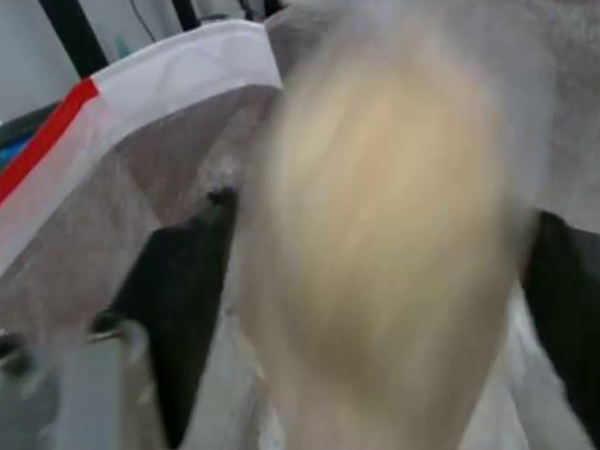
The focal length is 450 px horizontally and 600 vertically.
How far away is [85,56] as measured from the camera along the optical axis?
812 mm

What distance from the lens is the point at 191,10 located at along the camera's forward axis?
137.6cm

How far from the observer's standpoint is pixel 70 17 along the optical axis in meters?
0.77

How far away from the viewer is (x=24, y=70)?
2.610 feet
